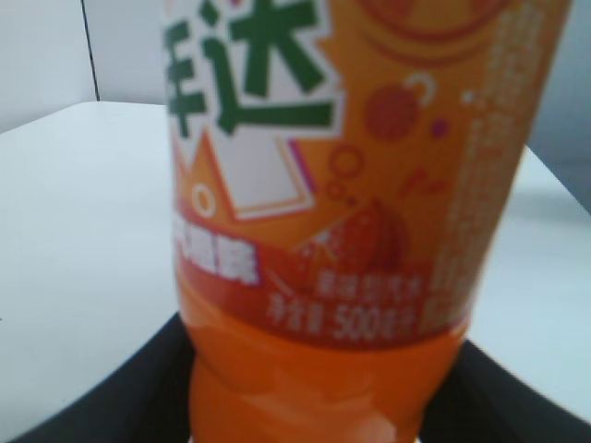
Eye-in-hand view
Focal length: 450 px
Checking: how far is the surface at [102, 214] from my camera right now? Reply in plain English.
Maybe 12.2 inches.
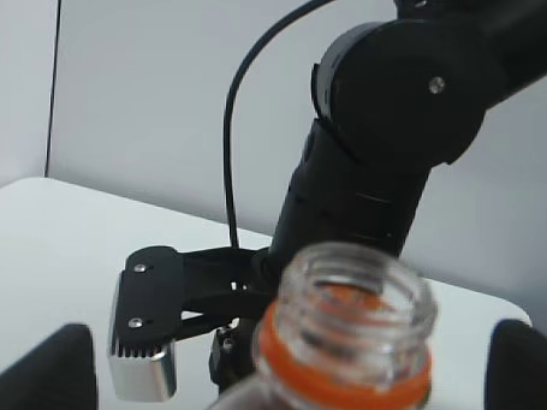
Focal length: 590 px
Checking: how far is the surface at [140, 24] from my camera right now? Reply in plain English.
Maybe 24.9 inches.
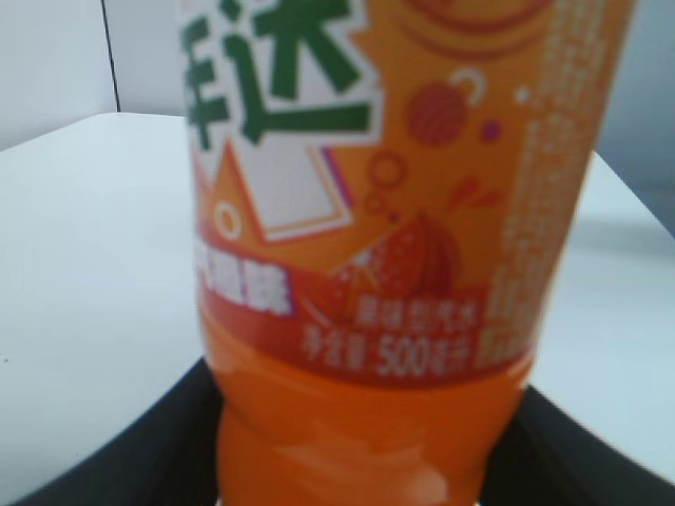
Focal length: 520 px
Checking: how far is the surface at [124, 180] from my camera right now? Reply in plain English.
Maybe 15.5 inches.
